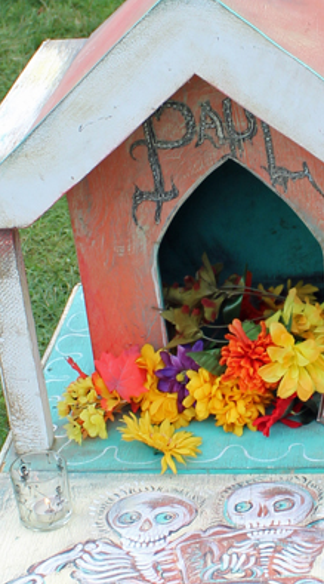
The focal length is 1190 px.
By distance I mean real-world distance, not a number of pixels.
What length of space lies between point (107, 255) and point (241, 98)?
546 millimetres

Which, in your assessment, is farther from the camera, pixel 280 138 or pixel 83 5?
pixel 83 5

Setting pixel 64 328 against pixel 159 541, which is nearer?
pixel 159 541

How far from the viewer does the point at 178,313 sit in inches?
94.9

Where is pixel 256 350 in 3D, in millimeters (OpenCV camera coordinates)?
(184, 113, 2308)

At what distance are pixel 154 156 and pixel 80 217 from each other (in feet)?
0.64

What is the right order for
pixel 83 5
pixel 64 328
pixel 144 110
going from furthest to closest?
pixel 83 5, pixel 64 328, pixel 144 110

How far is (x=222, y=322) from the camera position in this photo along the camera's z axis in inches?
96.3

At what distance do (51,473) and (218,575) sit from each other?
405 millimetres

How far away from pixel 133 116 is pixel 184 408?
2.27 ft

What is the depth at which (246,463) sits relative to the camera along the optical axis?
7.50 feet

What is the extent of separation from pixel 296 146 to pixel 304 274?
487 mm

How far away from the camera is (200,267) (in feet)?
8.45

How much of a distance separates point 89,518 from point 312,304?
23.6 inches

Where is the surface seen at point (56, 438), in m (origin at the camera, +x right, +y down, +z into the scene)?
(-0.21, 0.30, 2.43)

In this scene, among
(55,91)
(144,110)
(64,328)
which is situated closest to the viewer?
(144,110)

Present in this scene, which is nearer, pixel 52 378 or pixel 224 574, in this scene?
pixel 224 574

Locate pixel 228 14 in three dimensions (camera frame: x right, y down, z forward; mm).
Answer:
(102, -425, 1828)

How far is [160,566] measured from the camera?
6.83 ft

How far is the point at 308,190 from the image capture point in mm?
2171

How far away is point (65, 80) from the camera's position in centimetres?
232

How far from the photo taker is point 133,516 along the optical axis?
7.22 ft

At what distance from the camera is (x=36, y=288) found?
3.48 metres
